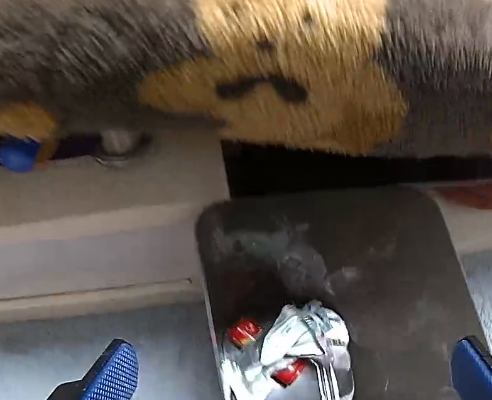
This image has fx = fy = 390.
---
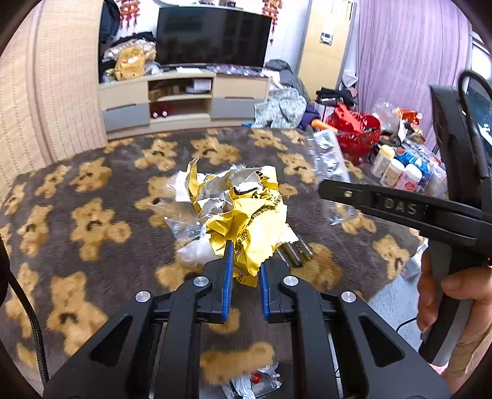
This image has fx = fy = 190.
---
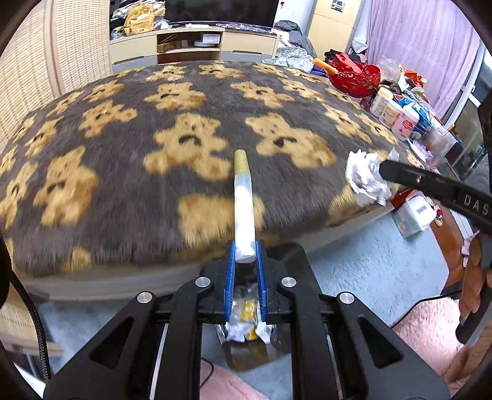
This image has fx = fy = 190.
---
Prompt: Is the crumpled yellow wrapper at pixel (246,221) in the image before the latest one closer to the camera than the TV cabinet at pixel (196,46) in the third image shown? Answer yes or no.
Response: yes

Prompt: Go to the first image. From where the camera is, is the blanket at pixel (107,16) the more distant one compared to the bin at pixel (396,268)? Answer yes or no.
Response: no

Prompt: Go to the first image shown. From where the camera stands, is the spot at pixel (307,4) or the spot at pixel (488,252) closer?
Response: the spot at pixel (307,4)

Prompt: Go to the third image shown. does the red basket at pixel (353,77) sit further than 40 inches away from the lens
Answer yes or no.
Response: no

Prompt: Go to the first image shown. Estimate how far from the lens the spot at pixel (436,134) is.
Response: about 7.9 inches

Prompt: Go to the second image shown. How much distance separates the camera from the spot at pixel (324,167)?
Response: about 7.2 inches

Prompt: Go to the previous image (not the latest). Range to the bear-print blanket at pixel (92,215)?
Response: about 9.5 inches

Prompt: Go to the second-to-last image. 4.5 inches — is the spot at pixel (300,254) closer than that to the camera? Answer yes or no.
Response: no

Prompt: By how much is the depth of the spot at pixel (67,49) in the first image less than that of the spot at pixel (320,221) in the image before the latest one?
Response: 7.5 inches

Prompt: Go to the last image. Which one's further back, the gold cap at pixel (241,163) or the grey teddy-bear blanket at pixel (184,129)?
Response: the grey teddy-bear blanket

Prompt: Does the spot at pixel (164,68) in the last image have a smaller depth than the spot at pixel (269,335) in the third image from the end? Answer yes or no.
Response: no

